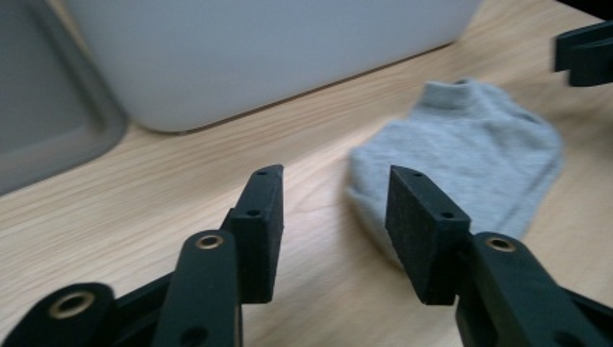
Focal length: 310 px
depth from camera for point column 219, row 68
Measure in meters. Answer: Roughly 0.152 m
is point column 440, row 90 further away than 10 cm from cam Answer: Yes
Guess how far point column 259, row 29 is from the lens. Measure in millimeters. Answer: Roughly 149 mm
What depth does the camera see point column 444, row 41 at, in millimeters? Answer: Roughly 266 mm
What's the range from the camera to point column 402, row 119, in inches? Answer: Roughly 7.4 in
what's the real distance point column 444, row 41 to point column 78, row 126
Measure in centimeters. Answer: Roughly 27.3 cm
